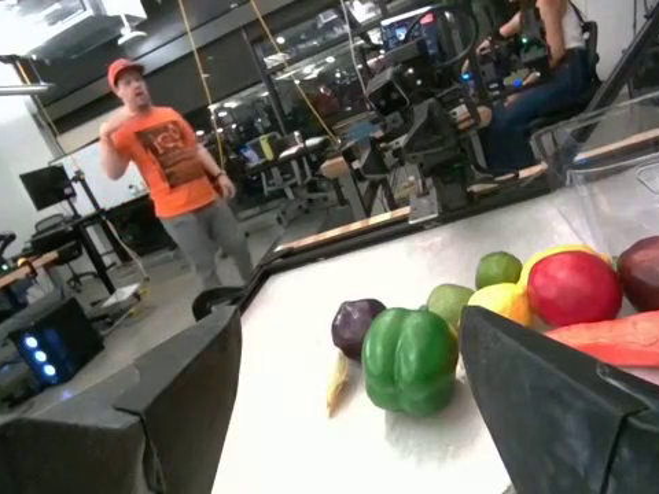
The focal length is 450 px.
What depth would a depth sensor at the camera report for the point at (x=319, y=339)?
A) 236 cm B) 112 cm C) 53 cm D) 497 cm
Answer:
C
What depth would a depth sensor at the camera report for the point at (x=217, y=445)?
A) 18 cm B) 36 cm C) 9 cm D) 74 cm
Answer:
C
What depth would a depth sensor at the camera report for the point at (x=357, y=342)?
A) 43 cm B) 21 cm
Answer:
A
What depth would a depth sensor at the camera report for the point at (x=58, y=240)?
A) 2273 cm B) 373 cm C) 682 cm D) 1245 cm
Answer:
B
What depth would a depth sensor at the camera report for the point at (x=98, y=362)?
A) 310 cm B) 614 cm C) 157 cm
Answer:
A
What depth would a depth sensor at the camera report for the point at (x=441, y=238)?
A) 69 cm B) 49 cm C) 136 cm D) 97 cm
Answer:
A
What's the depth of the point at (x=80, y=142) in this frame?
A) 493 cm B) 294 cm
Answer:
A
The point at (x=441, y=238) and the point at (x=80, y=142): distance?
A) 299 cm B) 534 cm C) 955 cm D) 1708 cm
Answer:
B
